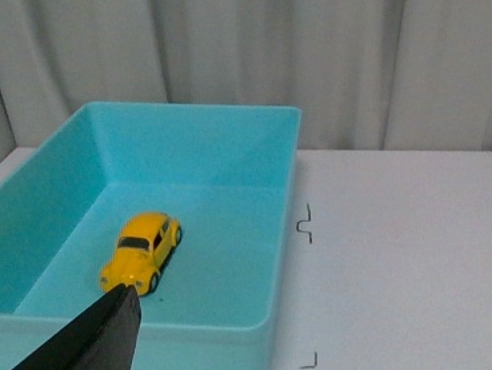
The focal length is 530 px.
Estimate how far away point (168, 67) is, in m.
0.62
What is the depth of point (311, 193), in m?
0.63
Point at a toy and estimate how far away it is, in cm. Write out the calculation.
Location: (151, 235)
Opposite edges: (117, 243), (163, 266)
Apparent size = √((163 - 117)² + (266 - 243)²) = 51 px
Physical size ≈ 4.4 cm
Depth = focal length · physical size / apparent size = 530 · 4.4 / 51 = 45.7 cm
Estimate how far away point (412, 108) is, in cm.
63.2
